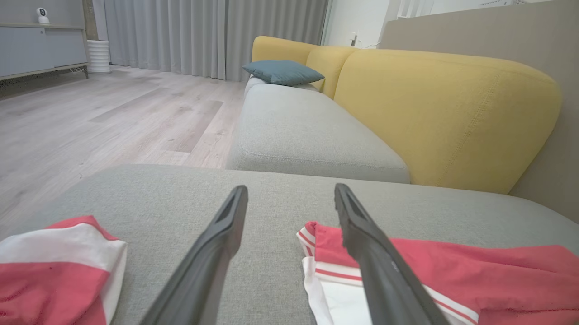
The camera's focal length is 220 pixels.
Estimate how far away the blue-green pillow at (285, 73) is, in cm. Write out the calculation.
Real size ≈ 53.9 cm
Edge pixels: (249, 73), (319, 73)
Size in pixels = 319 - 249 = 70 px
Distance = focal length × real size / size in pixels = 220 × 53.9 / 70 = 169.4 cm
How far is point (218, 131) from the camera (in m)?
1.551
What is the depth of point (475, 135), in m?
0.572
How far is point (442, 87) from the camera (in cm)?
65.3
